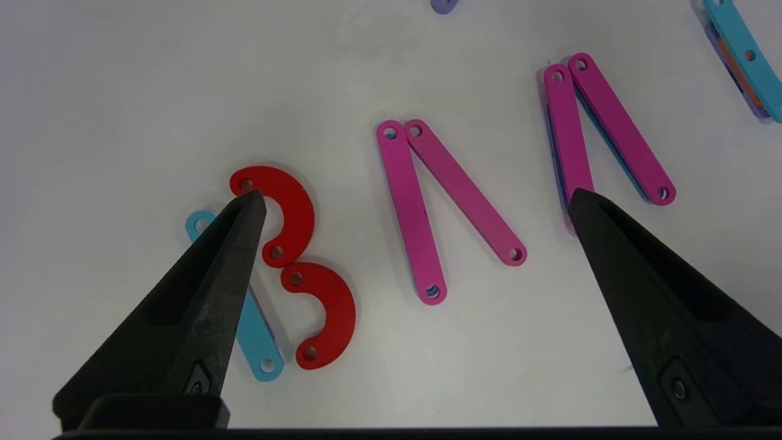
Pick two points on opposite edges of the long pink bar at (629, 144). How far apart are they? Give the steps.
Real size ≈ 12.9 cm
Endpoints: (573, 56), (667, 203)
Size in pixels = √((667 - 573)² + (203 - 56)²) = 174 px
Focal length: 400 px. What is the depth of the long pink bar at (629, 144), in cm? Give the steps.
Distance from the camera = focal length · real size / size in pixels = 400 · 12.9 / 174 = 29.7 cm
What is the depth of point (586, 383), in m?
0.282
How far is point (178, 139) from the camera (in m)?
0.271
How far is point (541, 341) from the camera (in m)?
0.282
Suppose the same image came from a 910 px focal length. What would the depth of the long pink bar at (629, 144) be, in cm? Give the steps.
Distance from the camera = focal length · real size / size in pixels = 910 · 12.9 / 174 = 67.5 cm
